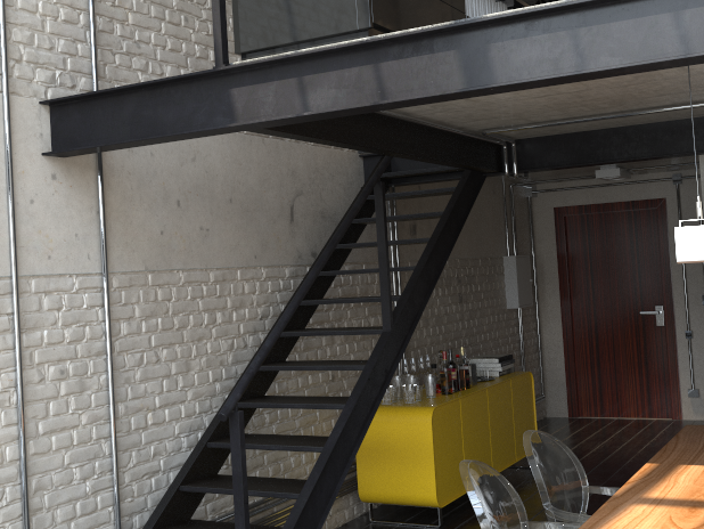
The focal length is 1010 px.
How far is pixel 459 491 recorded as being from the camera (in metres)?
6.83

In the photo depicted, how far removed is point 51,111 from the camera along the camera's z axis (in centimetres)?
442

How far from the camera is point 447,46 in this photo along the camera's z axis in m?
3.58

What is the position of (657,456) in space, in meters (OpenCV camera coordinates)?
(1.40, 0.88, 4.76)

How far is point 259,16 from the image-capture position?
156 inches

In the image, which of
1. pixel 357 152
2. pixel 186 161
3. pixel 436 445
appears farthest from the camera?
pixel 357 152

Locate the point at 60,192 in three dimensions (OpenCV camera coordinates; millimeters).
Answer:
(-1315, -326, 4471)

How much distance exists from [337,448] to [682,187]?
6.68 m

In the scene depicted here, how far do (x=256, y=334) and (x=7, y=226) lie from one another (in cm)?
204

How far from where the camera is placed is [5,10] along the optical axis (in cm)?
419

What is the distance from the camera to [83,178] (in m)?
4.61

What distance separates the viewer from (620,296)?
1064 cm

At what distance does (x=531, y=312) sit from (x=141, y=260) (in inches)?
254

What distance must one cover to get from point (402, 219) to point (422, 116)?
3.51 feet

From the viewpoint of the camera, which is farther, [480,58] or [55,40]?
[55,40]

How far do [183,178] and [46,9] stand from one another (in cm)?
122

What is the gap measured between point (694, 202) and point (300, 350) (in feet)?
18.1

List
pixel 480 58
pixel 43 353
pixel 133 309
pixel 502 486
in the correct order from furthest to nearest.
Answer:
pixel 133 309, pixel 43 353, pixel 502 486, pixel 480 58

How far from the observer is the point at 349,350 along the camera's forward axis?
6932mm

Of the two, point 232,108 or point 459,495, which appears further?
point 459,495

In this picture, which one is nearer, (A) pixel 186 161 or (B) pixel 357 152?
(A) pixel 186 161

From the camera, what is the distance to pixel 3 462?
410 cm

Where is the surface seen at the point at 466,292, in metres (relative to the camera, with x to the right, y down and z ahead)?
(1.01, 0.24, 9.06)
